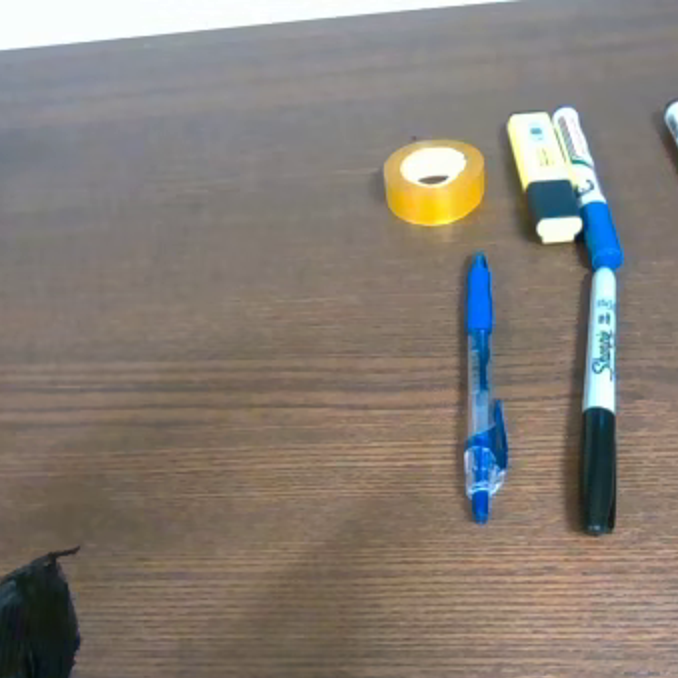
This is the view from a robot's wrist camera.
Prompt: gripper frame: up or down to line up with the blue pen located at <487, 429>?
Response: down

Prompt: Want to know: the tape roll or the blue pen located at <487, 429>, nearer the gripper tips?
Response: blue pen

